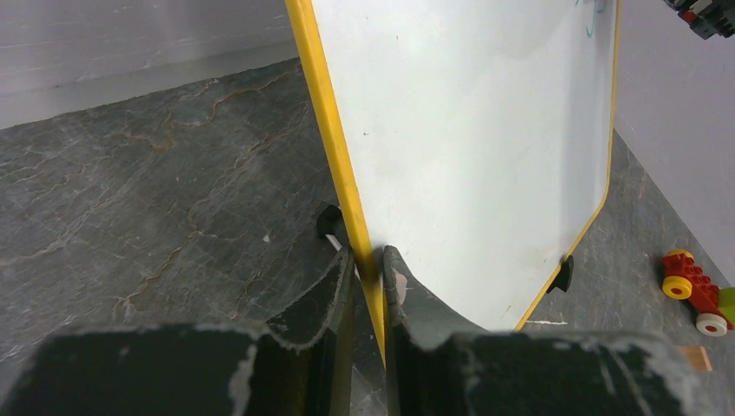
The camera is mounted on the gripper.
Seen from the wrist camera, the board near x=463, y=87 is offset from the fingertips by 43 millimetres to the right.
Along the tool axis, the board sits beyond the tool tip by 71 millimetres.
